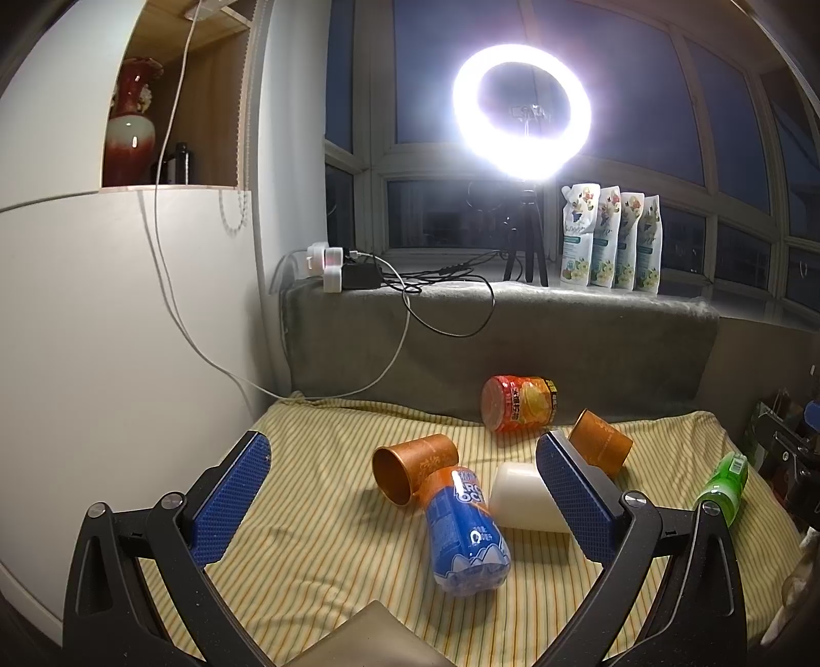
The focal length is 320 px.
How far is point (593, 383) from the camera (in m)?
0.472
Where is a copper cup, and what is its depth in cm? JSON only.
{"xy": [394, 483], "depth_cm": 35.0}
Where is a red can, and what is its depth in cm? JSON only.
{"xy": [513, 401], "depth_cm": 41.3}
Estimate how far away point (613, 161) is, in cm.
92.3
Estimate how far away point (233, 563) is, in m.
0.227
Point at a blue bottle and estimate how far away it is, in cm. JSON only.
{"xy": [468, 547], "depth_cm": 20.6}
